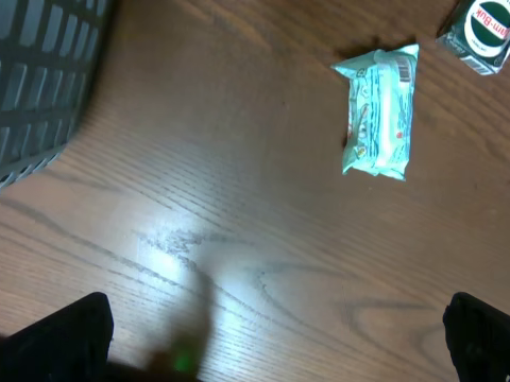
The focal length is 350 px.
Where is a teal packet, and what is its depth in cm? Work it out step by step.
Position in the image: (380, 72)
Edge pixels: (365, 171), (376, 50)
Size in pixels = √((376 − 365)² + (171 − 50)²) = 121 px
Real size ≈ 10.9 cm
Distance from the camera = focal length × real size ÷ size in pixels = 350 × 10.9 ÷ 121 = 31.5 cm
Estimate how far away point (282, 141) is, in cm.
34.1
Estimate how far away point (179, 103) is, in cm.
32.6
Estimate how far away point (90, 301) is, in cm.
8.9
